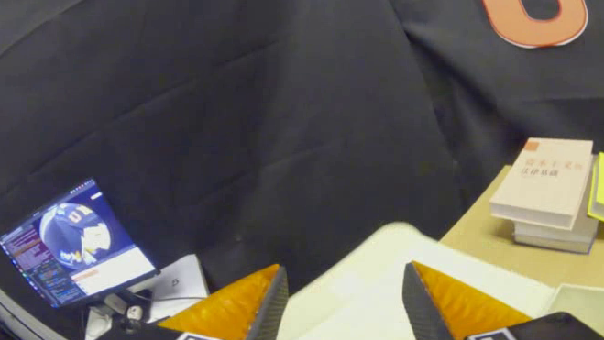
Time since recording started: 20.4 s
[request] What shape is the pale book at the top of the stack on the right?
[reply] It is a rectangular block.
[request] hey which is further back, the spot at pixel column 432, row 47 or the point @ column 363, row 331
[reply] The spot at pixel column 432, row 47
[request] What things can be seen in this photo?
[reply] Books, a lit screen, black cloth, pale surfaces, gripper fingers
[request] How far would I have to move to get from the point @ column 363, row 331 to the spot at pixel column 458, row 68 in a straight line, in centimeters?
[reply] 83.0 cm
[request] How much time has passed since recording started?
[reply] 20.4 s
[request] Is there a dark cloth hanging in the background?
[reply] Yes, there is.
